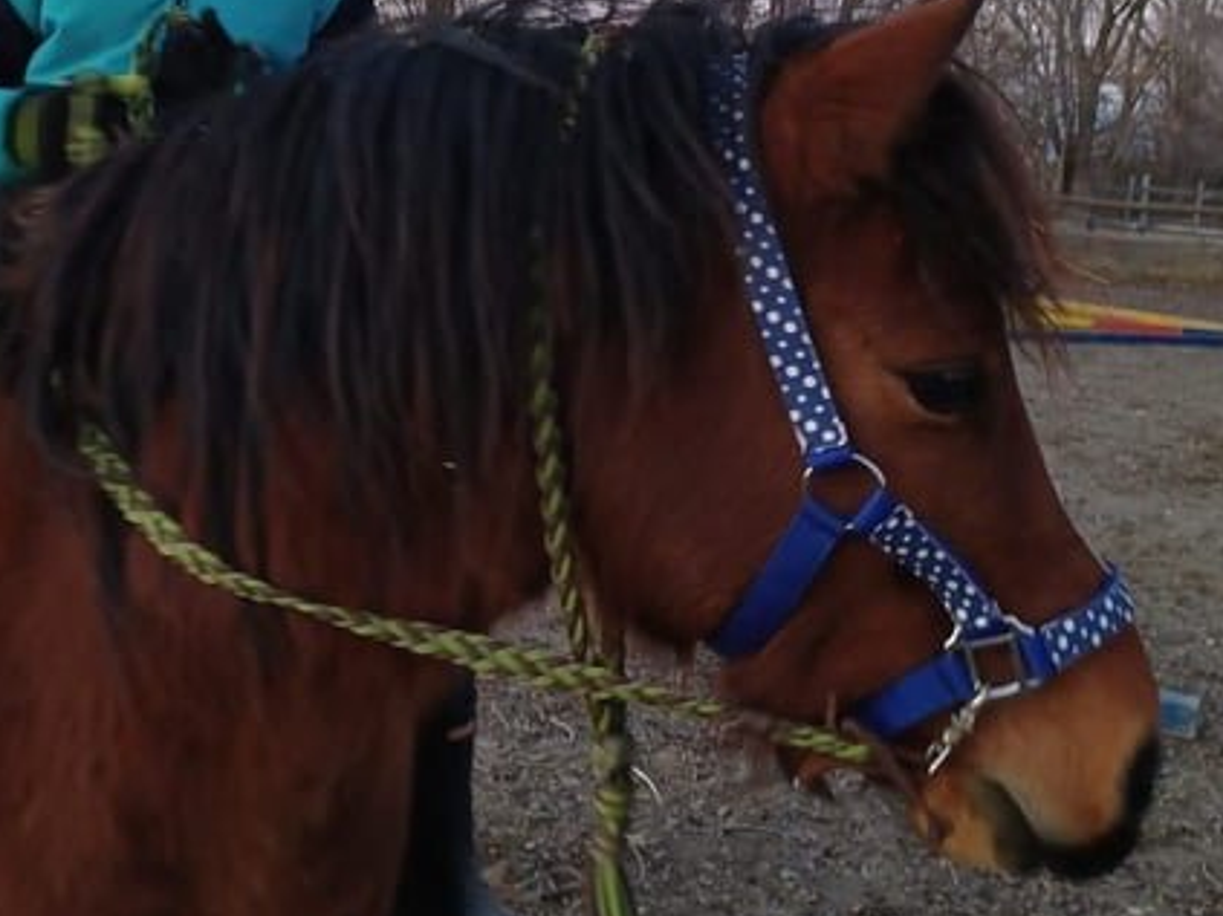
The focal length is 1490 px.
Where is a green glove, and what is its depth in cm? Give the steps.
Pixel: (76, 122)
Edge pixels: (10, 148), (148, 93)
Span in pixels = √((148 − 10)² + (148 − 93)²) = 149 px
Real span ≈ 13.7 cm
Depth = focal length × real span / span in pixels = 1490 × 13.7 / 149 = 137.0 cm
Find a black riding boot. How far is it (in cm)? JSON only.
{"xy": [458, 882], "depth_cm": 182.3}
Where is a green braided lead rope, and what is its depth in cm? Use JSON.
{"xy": [585, 640], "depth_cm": 111.6}
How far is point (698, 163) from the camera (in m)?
1.070
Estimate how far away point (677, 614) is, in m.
1.093
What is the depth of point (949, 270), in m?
1.074
